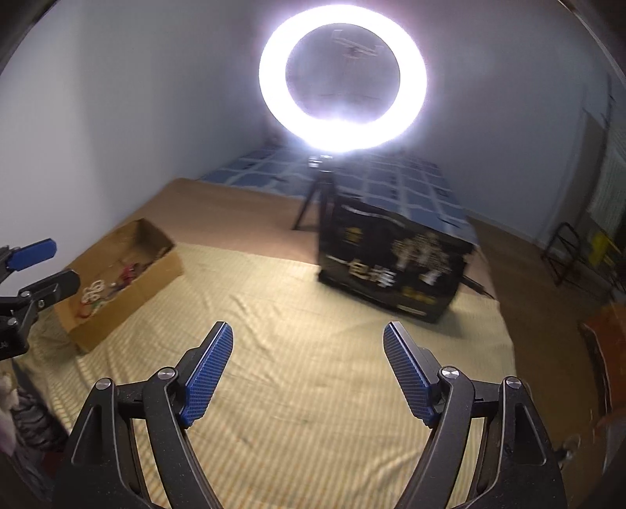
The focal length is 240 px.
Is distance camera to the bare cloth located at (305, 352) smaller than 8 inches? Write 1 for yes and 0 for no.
0
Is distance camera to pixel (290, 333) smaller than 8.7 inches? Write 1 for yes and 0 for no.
0
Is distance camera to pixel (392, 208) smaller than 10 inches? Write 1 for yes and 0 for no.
0
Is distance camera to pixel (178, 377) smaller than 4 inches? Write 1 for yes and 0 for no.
1
